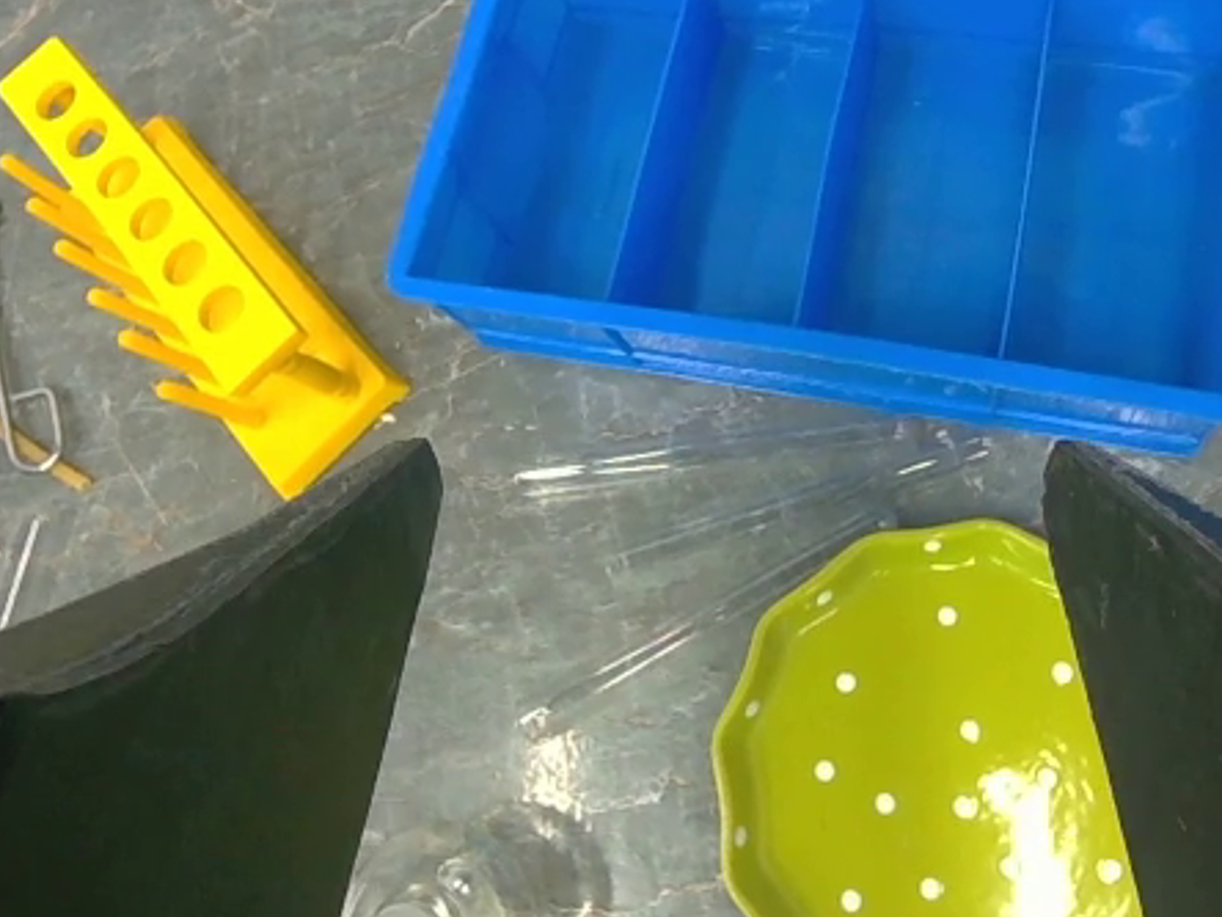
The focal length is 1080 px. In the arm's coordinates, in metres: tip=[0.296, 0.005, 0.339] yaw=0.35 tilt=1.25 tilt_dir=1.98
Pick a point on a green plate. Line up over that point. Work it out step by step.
Green plate: at (917, 816)
Where the gripper would land: (894, 644)
Gap right in the picture ≈ 0.005 m
Gap up in the picture ≈ -0.065 m
Picture right, in the arm's axes = (cos(yaw), sin(yaw)) = (cos(0.35), sin(0.35)) = (0.939, 0.343)
Picture up, in the arm's axes = (-sin(yaw), cos(yaw)) = (-0.343, 0.939)
Move = gap right * picture right + gap up * picture up = 0.005 * (0.939, 0.343) + (-0.065) * (-0.343, 0.939) = (0.027, -0.059) m
New position = tip + move = (0.296, 0.005) + (0.027, -0.059) = (0.323, -0.054) m
Length of the move = sqrt(0.027^2 + (-0.059)^2) = 0.065 m
Lined up before the move (within 0.02 m)? 0.065 >= 0.02, so no
